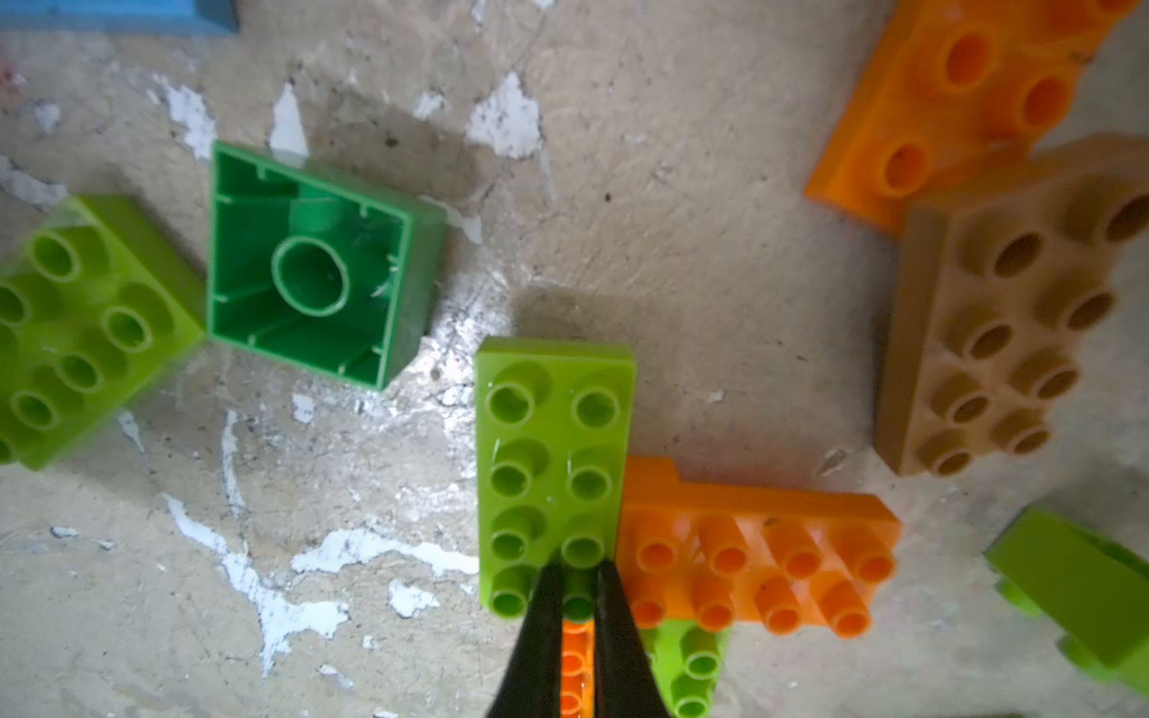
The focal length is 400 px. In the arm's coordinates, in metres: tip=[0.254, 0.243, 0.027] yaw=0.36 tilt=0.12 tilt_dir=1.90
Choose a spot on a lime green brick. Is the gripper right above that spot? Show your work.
Lime green brick: at (552, 390)
Where the gripper would land: (574, 522)
Error right in the picture ~ -0.005 m
Error up in the picture ~ 0.048 m
Picture right, in the arm's axes = (cos(yaw), sin(yaw)) = (cos(0.36), sin(0.36)) = (0.936, 0.352)
Picture up, in the arm's axes = (-sin(yaw), cos(yaw)) = (-0.352, 0.936)
Move = error right * picture right + error up * picture up = -0.005 * (0.936, 0.352) + 0.048 * (-0.352, 0.936) = (-0.022, 0.043) m
Goal = tip + move = (0.254, 0.243) + (-0.022, 0.043) = (0.232, 0.286) m
Distance to move = sqrt((-0.022)**2 + 0.043**2) = 0.048 m
Lined up (within 0.02 m)? 0.048 >= 0.02, so no
